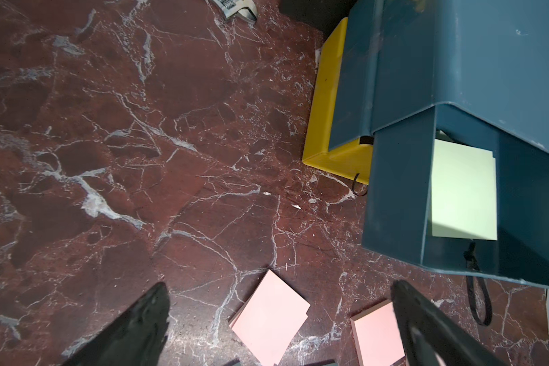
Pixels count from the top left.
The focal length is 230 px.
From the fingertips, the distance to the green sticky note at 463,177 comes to 197 mm.
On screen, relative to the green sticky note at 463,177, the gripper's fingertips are lower.
